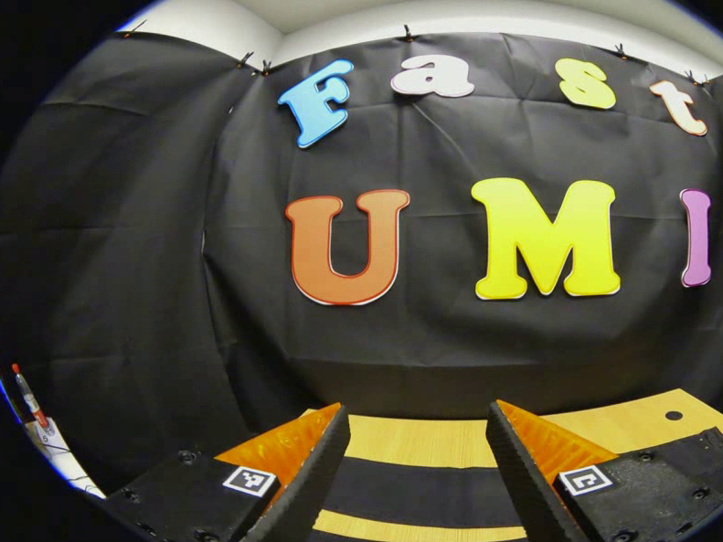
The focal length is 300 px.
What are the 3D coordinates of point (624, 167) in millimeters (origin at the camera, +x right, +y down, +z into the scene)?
(627, -322, 465)

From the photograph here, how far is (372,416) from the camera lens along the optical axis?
0.67 m

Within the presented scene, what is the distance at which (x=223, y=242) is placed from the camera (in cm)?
71.8

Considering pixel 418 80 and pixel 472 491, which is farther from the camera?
pixel 418 80

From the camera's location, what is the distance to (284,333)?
2.341 feet

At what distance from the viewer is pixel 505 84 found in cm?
55.9

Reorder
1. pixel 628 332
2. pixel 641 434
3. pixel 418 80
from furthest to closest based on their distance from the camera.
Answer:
1. pixel 418 80
2. pixel 628 332
3. pixel 641 434

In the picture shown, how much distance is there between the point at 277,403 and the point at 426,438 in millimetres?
434

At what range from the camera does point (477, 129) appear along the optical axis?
584 millimetres

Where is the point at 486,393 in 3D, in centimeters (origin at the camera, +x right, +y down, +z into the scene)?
(28.4, 33.0, 58.6)

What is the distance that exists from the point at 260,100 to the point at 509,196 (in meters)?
0.79

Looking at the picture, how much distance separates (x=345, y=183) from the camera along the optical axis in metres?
0.68

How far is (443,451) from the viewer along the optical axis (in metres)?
0.47

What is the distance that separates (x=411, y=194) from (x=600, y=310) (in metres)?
0.53

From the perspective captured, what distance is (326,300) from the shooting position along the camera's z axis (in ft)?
2.24

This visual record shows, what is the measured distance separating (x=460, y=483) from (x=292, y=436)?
449 millimetres

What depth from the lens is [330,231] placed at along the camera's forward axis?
0.68 metres

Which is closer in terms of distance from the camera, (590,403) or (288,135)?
(590,403)

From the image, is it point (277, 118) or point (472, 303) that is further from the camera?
point (277, 118)

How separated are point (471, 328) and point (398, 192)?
383 millimetres

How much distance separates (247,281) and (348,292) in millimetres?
271

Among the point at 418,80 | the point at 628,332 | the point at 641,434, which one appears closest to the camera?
the point at 641,434

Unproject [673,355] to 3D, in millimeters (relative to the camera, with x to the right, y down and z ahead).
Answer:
(821, 250, 411)
